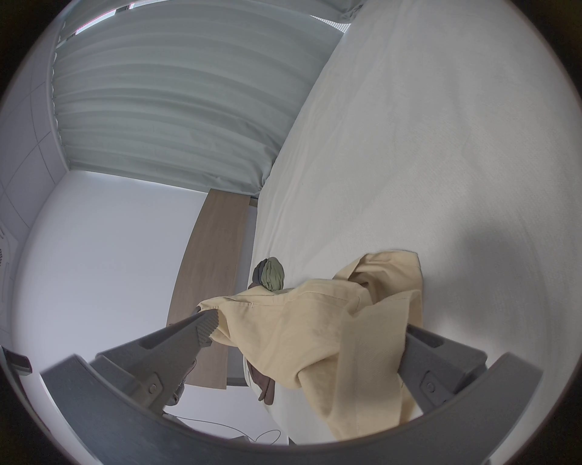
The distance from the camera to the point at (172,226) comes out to 1.10 m.
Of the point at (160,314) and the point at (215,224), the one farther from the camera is the point at (215,224).
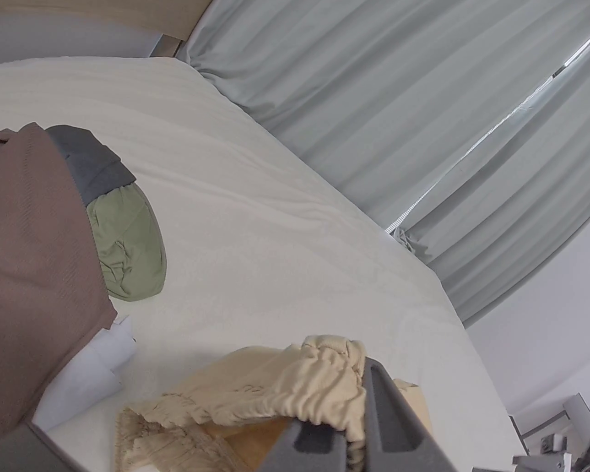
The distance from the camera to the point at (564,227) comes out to 1.09 m.
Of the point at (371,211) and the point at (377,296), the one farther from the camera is the point at (371,211).
